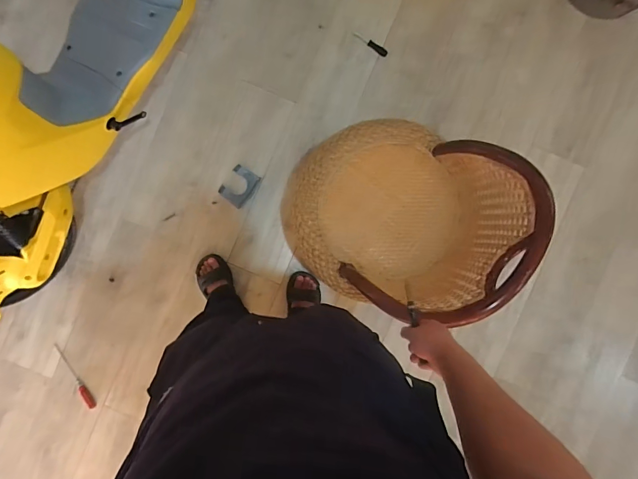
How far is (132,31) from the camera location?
1.011m

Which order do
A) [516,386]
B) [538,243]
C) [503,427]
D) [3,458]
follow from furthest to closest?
[516,386]
[3,458]
[538,243]
[503,427]

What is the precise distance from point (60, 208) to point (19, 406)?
75.3 cm

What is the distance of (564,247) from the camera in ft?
4.820

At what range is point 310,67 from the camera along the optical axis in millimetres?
1321

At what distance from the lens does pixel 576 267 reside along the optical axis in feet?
4.833

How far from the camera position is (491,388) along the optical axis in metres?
0.482

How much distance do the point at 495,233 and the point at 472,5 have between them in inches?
37.01

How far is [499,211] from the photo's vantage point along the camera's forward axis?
3.080 feet

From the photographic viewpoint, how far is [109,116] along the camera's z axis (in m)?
1.006

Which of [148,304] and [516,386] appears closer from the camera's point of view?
[148,304]

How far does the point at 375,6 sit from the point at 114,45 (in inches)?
33.50

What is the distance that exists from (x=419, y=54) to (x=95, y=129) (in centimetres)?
105.0

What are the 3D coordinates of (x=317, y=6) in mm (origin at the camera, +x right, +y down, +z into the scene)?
(-11, -774, 1313)

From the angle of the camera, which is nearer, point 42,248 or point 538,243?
point 538,243

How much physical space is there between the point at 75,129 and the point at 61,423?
3.209 ft

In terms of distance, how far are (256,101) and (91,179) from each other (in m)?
0.627

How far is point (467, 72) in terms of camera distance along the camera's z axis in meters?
1.373

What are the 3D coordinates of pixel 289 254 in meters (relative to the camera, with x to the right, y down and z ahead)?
(-0.109, 0.052, 1.358)

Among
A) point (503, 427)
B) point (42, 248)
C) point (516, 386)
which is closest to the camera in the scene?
point (503, 427)

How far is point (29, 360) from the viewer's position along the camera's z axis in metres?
1.229

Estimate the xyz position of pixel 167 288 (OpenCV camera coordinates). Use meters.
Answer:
(-0.518, 0.166, 1.293)

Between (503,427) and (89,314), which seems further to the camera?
(89,314)
